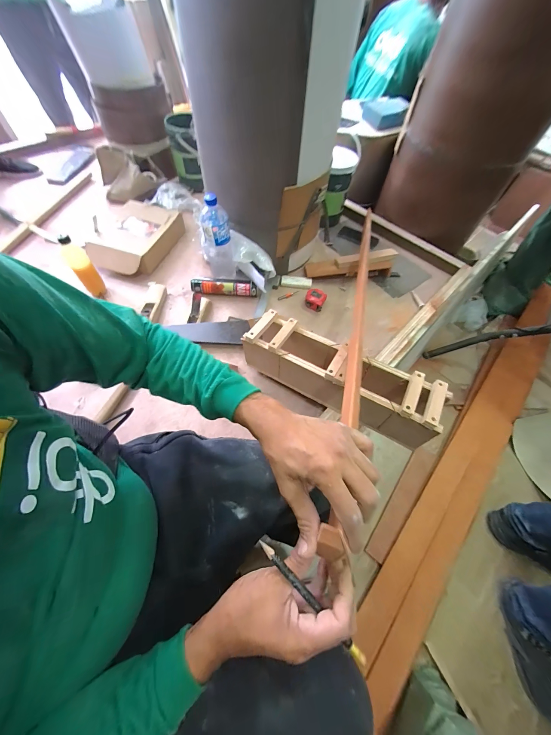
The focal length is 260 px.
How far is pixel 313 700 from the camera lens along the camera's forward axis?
0.979 feet

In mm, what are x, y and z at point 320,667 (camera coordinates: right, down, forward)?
(55, 368, 317)

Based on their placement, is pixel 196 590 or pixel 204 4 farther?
pixel 204 4

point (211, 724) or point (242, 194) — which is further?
point (242, 194)

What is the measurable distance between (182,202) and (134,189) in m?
0.178

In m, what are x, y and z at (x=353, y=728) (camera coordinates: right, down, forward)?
(0.089, 0.415, 0.297)

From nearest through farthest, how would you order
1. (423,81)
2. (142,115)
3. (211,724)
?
(211,724), (423,81), (142,115)

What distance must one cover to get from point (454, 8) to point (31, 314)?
1.152 meters

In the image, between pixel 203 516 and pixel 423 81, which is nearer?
pixel 203 516

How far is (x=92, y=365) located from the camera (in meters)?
0.286

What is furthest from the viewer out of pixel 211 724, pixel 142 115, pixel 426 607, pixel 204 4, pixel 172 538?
pixel 142 115

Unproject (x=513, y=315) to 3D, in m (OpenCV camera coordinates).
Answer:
(1.127, -0.245, 1.223)

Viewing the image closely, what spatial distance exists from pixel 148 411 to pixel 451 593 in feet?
3.429

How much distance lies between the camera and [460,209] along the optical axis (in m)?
0.906

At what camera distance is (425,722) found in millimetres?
548

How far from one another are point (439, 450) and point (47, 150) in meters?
1.989

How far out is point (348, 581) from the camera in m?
0.272

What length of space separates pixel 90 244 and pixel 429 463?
54.15 inches

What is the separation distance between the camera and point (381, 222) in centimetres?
98.7

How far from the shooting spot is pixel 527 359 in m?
1.074

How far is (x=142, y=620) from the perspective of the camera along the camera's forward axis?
322mm

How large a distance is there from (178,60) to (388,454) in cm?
229.6

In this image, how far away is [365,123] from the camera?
0.964m
